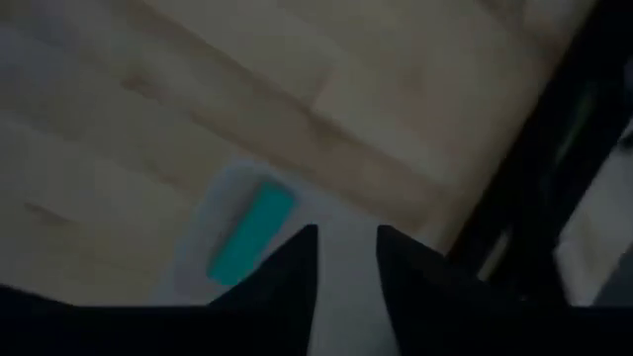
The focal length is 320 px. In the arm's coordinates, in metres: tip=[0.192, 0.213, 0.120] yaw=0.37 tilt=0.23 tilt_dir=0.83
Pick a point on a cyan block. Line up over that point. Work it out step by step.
Cyan block: at (252, 235)
Going straight down, the gripper lands at: (298, 162)
Error right in the image ≈ -0.035 m
Error up in the image ≈ -0.050 m
Image right, in the arm's axes = (cos(yaw), sin(yaw)) = (cos(0.37), sin(0.37)) = (0.932, 0.362)
Image up, in the arm's axes = (-sin(yaw), cos(yaw)) = (-0.362, 0.932)
Move = error right * image right + error up * image up = -0.035 * (0.932, 0.362) + (-0.050) * (-0.362, 0.932) = (-0.015, -0.059) m
New position = tip + move = (0.192, 0.213) + (-0.015, -0.059) = (0.177, 0.154) m
Distance to move = sqrt((-0.015)^2 + (-0.059)^2) = 0.061 m
Lined up before the move (within 0.02 m)? 0.061 >= 0.02, so no
